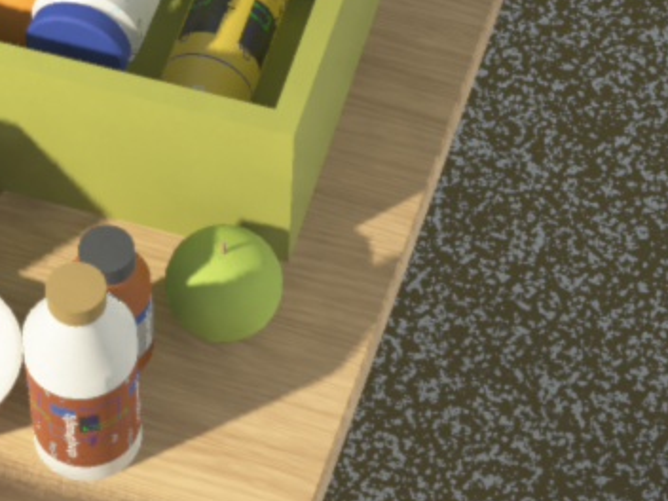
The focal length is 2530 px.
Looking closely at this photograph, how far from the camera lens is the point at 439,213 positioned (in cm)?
225.6

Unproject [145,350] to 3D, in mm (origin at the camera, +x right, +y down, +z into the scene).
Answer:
(-103, 54, 1378)

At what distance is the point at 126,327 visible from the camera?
1.275 meters

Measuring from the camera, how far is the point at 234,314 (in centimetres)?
136.1

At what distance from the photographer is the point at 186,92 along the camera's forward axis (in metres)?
1.347

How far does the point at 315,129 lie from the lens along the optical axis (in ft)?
4.627

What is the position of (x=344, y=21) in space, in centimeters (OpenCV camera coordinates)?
(0.6, -12.7, 141.5)

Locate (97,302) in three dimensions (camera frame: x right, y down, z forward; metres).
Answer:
(-0.116, 0.026, 1.241)

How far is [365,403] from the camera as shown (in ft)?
7.031

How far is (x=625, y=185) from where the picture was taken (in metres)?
2.281

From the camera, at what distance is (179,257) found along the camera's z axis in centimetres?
137.1

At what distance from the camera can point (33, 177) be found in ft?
4.703
